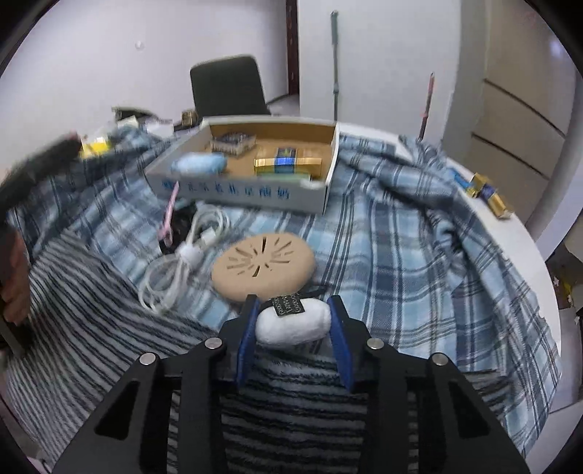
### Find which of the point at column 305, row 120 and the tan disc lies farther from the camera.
the point at column 305, row 120

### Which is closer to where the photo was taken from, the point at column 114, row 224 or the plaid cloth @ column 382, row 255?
the plaid cloth @ column 382, row 255

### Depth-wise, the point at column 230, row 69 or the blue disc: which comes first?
There isn't a blue disc in this view.

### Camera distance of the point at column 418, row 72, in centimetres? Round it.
82 centimetres

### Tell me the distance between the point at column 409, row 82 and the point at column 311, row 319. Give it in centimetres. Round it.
142 centimetres

